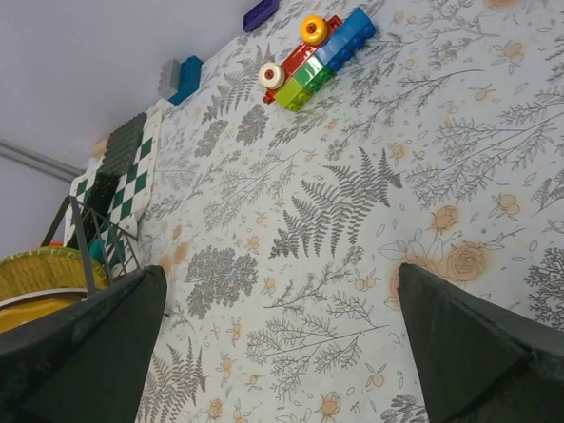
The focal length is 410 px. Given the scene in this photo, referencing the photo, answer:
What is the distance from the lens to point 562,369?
0.06 m

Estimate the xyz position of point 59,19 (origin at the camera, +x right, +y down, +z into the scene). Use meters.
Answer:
(-0.346, -0.299, 0.643)

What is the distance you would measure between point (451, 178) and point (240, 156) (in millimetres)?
286

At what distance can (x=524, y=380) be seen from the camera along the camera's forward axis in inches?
2.76

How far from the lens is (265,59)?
1.907ft

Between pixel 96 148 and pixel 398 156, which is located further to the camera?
pixel 96 148

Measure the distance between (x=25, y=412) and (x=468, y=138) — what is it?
335 mm

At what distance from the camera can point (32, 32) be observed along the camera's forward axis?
26.05 inches

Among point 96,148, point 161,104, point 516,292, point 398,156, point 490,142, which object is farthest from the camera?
point 96,148

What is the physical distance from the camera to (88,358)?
0.09 m

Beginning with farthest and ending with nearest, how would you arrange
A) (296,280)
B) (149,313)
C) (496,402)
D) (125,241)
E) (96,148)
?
(96,148) > (125,241) > (296,280) > (149,313) > (496,402)

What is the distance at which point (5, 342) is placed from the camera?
7.8 centimetres

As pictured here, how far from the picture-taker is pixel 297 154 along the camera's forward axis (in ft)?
1.51

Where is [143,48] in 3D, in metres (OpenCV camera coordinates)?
(-0.233, -0.274, 0.695)

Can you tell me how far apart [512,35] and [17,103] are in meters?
0.84

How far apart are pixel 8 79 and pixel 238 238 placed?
1.918 feet

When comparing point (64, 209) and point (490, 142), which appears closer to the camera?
point (490, 142)

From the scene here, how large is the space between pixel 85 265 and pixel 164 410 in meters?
0.18

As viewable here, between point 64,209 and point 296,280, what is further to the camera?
point 64,209

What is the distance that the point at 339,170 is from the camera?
409mm

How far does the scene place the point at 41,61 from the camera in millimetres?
713

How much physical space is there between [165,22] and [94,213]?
0.34 m

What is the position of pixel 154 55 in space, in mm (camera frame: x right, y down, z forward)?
(-218, -267, 710)
